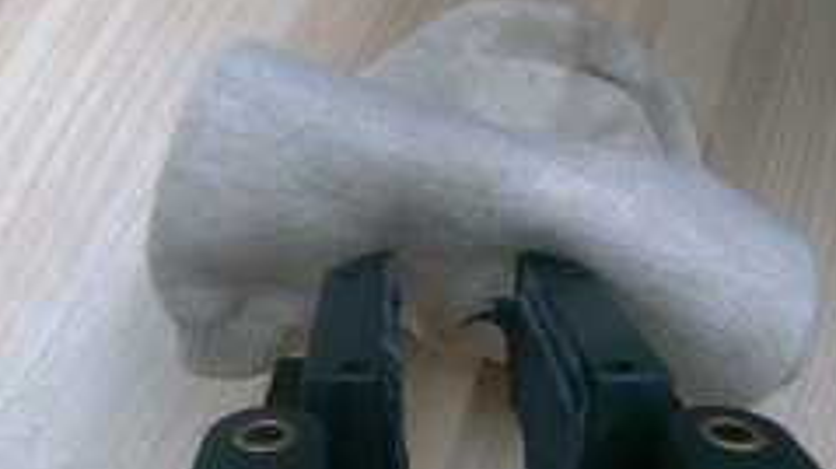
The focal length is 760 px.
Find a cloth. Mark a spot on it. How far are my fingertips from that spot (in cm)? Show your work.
Where the fingertips would meet: at (436, 296), depth ≈ 10.8 cm
Cloth: at (501, 145), depth ≈ 8.7 cm
Forward = object depth - fingertip depth = 8.7 - 10.8 = -2.1 cm
Right of the fingertips ≈ 0.7 cm
Down from the fingertips ≈ -1.6 cm
Distance = √(forward² + right² + down²) = √((-2.1)² + 0.7² + (-1.6)²) = 2.7 cm
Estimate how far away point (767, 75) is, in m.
0.171
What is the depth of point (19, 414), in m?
0.136
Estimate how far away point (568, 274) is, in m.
0.090
